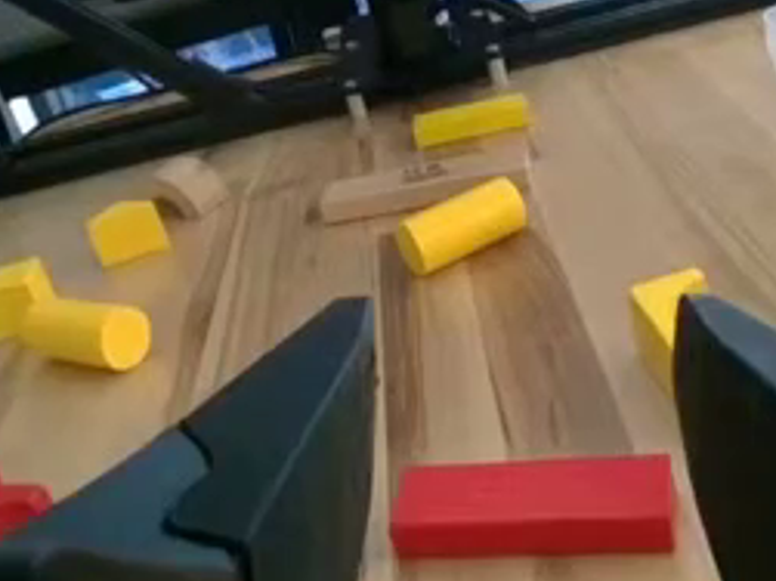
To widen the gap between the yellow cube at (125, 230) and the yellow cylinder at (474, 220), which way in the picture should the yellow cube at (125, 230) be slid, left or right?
Left
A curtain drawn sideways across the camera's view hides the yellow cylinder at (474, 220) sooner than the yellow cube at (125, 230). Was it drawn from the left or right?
Right
